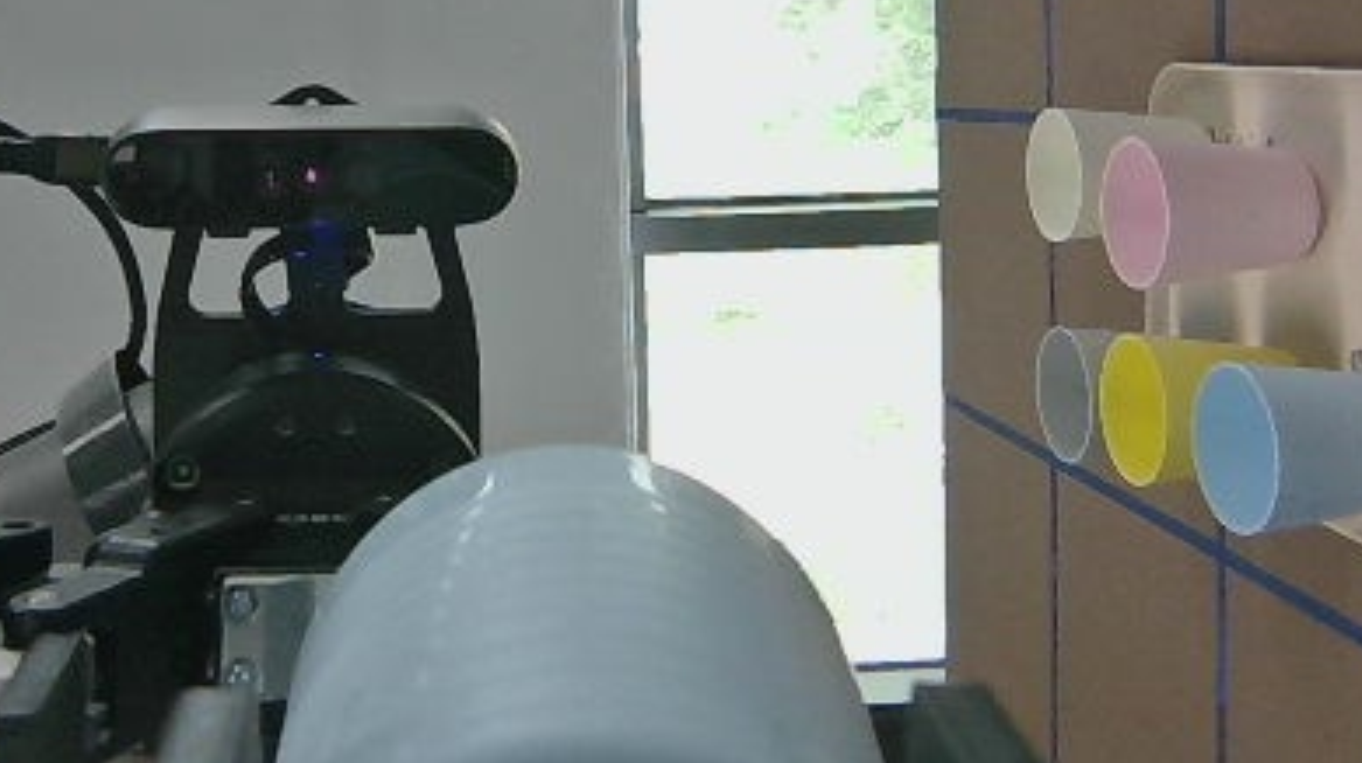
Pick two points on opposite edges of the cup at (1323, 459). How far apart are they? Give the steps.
Physical size: about 6.3 cm
Endpoints: (1323, 372), (1323, 519)
Size in pixels = 519 - 372 = 147 px
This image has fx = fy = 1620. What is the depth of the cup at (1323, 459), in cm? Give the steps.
Distance = focal length * physical size / size in pixels = 1620 * 6.3 / 147 = 69.4 cm
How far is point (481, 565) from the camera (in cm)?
16.3
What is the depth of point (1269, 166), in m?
0.794
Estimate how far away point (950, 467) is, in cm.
138.0
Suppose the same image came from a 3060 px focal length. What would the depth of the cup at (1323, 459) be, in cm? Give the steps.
Distance = focal length * physical size / size in pixels = 3060 * 6.3 / 147 = 131.1 cm
